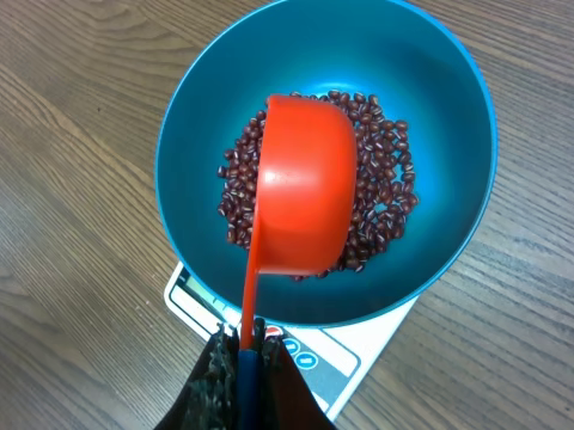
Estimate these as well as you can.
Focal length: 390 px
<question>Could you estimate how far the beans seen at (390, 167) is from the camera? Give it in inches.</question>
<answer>Around 9.2 inches.</answer>
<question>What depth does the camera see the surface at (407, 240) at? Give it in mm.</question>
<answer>Around 224 millimetres.</answer>
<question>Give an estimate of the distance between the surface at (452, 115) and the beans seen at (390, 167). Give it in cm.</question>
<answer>Around 4.6 centimetres.</answer>
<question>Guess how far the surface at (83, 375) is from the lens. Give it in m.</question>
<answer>Around 0.327 metres.</answer>
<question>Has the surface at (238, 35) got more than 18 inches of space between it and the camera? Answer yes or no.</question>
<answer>No.</answer>
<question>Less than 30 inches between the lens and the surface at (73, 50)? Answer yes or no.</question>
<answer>Yes.</answer>
